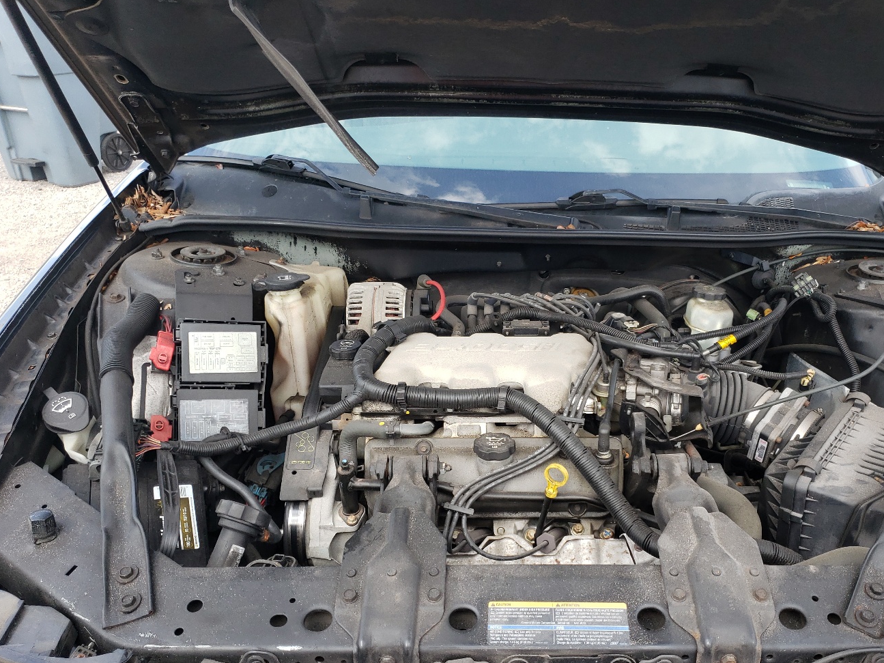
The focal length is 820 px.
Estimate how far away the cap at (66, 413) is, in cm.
116.4
